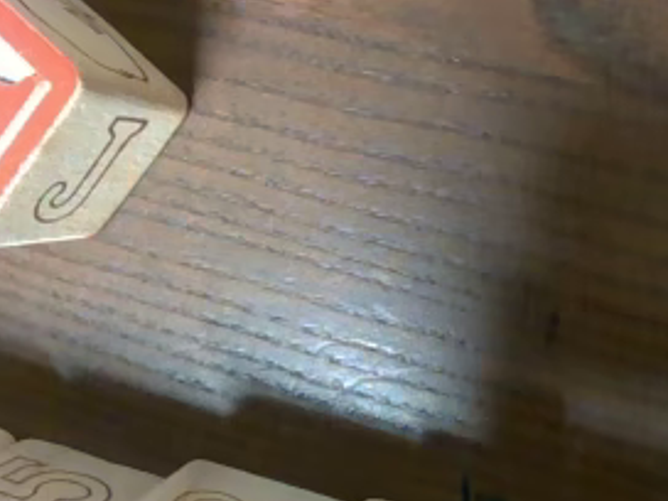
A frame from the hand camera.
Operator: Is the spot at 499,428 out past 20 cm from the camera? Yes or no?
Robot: no
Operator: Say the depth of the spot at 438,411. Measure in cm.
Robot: ~12.4 cm
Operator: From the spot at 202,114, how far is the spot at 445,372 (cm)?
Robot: ~5.6 cm
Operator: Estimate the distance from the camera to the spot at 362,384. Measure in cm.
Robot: ~12.7 cm
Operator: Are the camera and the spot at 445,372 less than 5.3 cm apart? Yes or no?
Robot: no
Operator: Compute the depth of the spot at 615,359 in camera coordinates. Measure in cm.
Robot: ~11.6 cm
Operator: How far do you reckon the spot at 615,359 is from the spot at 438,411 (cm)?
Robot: ~2.9 cm
